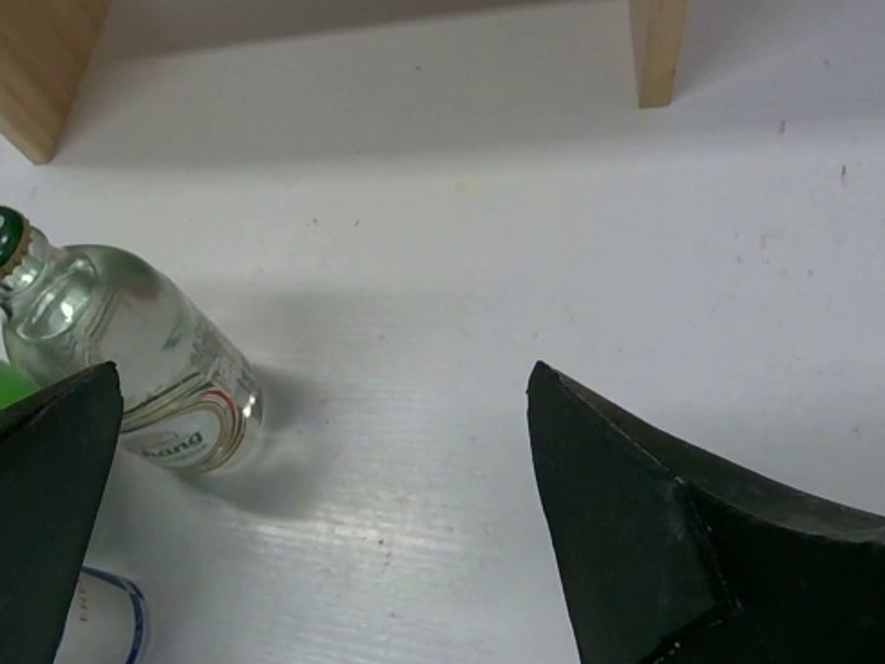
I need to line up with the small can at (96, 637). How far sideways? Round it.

left: 9 cm

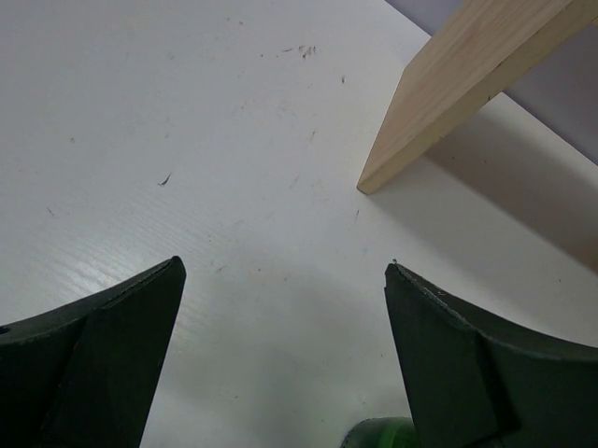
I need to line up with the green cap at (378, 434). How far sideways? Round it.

right: 6 cm

